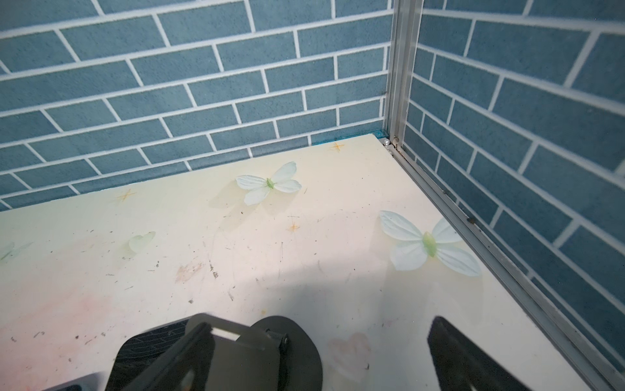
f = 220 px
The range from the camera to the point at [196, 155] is 17.2 in.
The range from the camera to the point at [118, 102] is 14.1 in.
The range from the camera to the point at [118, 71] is 13.2 in.
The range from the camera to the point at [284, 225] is 11.5 in.
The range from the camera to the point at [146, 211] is 13.5 in.
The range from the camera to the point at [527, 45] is 8.3 in.
